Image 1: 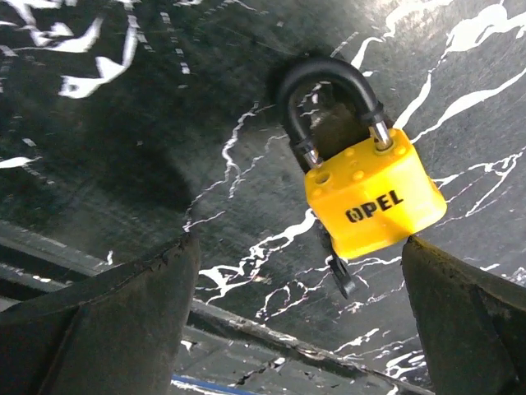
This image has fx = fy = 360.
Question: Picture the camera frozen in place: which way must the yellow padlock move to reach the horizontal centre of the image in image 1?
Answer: left

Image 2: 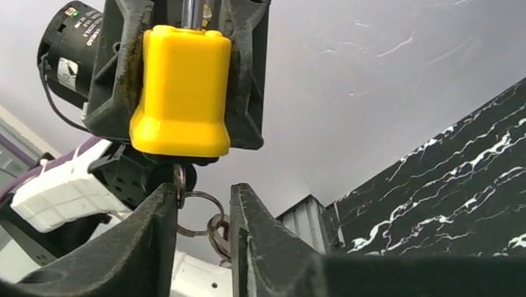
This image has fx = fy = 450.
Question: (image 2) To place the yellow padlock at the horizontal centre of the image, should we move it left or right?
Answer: right

